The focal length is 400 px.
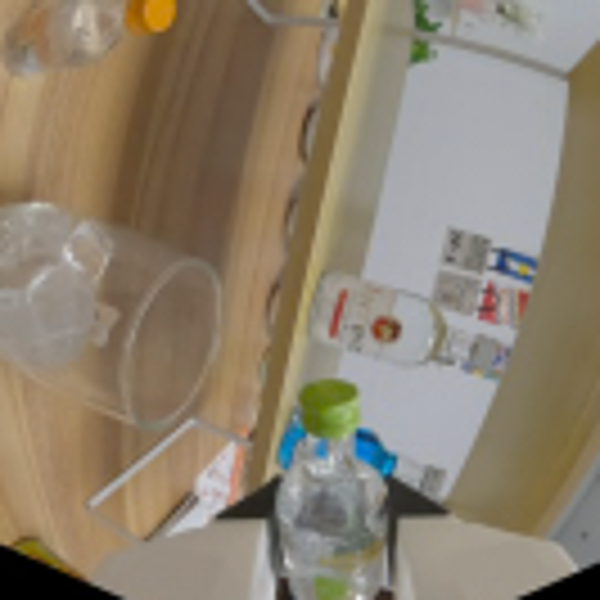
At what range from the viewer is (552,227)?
289 mm

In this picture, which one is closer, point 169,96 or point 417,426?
point 169,96

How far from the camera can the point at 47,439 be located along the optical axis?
0.23m

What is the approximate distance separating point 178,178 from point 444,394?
202.1 cm

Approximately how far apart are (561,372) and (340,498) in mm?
193

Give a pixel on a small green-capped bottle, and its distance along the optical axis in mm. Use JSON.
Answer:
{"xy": [331, 507], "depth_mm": 96}

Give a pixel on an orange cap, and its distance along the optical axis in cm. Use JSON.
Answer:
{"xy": [151, 11], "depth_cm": 10.5}

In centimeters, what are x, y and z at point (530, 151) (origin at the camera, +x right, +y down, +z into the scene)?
(114.6, -74.7, 163.2)

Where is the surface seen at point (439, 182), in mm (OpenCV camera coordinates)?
(688, -581, 1808)

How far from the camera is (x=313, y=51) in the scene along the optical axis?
0.49m

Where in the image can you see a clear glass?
(87, 313)

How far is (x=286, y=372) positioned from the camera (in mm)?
187

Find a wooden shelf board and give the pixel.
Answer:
(345, 169)

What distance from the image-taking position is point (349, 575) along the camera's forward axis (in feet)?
0.33

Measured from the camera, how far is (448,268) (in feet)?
6.17

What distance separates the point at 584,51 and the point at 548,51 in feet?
0.65

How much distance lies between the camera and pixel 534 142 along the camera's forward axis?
161.5cm

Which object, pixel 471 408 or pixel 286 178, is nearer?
pixel 286 178

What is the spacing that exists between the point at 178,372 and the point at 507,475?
242 mm

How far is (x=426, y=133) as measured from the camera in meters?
1.77

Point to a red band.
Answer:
[340,313]

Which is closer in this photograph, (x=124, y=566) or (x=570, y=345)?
(x=124, y=566)
